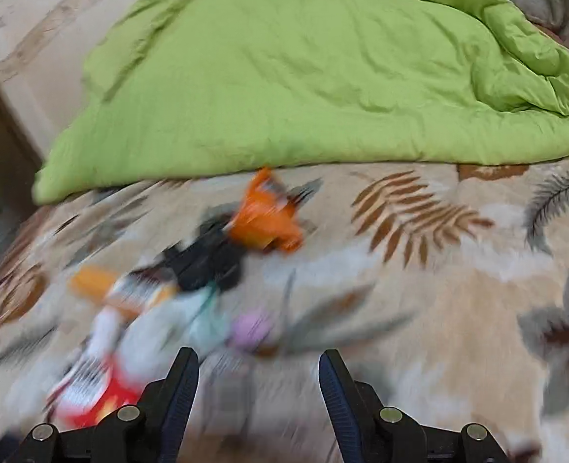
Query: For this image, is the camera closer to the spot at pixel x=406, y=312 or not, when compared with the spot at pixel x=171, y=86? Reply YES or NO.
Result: YES.
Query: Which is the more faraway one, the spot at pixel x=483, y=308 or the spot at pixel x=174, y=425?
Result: spot at pixel x=483, y=308
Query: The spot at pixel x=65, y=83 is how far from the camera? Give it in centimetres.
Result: 76.3
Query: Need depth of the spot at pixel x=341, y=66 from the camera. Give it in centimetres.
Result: 40.2
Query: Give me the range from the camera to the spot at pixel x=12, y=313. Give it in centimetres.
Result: 32.8
